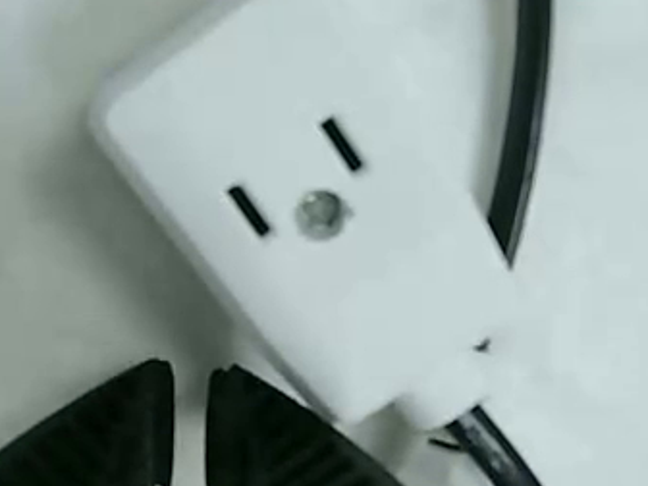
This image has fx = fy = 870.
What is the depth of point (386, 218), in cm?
11.2
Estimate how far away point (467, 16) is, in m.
0.118
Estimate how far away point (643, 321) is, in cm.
13.3
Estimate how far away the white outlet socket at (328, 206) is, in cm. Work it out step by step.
Real size: about 6.5 cm
Edge pixels: (188, 24), (477, 398)
Size in pixels = sqrt((477 - 188)^2 + (398 - 24)^2) = 473 px
Distance = focal length * real size / size in pixels = 870 * 6.5 / 473 = 12.0 cm
